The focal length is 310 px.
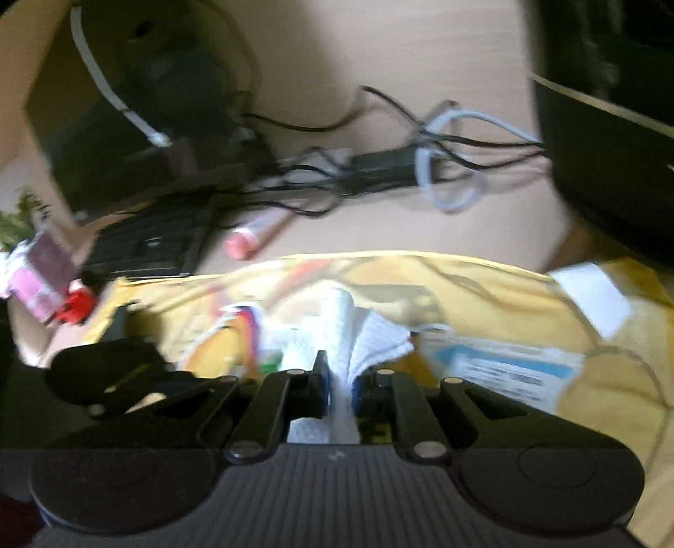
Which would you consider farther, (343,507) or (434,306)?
(434,306)

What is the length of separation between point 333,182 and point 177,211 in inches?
9.57

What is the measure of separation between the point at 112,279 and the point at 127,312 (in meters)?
0.244

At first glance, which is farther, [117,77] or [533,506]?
[117,77]

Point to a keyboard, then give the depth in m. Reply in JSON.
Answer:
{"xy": [148, 244], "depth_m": 0.428}

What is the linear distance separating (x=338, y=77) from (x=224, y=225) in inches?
10.56

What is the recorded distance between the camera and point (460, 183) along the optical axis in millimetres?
330

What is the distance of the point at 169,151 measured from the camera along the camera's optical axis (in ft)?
1.111

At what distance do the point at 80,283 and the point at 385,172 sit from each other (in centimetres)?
54.7

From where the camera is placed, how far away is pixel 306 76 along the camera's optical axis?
0.360m

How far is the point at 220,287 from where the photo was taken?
0.334 meters

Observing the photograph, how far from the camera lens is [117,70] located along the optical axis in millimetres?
262

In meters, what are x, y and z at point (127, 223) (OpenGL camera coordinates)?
(-0.404, 0.116, -0.497)

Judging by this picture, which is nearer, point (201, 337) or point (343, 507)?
point (343, 507)

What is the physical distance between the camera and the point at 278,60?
349 mm

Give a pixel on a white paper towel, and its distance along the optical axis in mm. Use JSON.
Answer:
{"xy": [349, 333], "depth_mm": 132}

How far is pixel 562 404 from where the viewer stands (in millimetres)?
146

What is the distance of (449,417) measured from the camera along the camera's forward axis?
7.6cm

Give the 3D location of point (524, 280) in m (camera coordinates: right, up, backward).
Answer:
(0.140, 0.002, -0.207)
